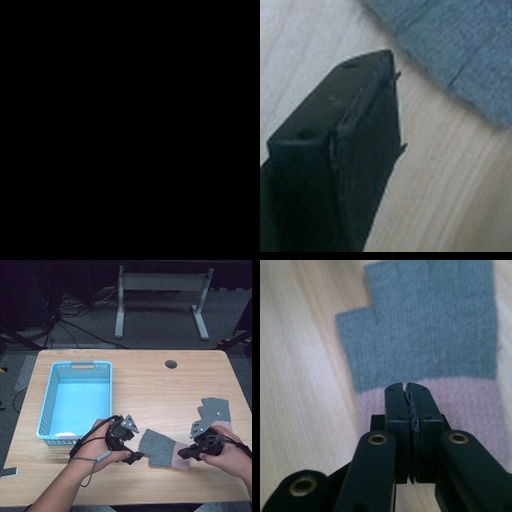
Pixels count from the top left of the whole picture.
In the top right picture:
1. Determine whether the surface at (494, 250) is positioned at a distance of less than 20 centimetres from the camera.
yes
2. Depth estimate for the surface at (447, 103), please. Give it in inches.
6.7 inches
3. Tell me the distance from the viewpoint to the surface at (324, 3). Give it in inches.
7.2 inches
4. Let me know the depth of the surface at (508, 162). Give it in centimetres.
16.3 centimetres
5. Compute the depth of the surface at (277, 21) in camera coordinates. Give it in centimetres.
18.5 centimetres
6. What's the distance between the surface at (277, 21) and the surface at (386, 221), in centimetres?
7.9 centimetres
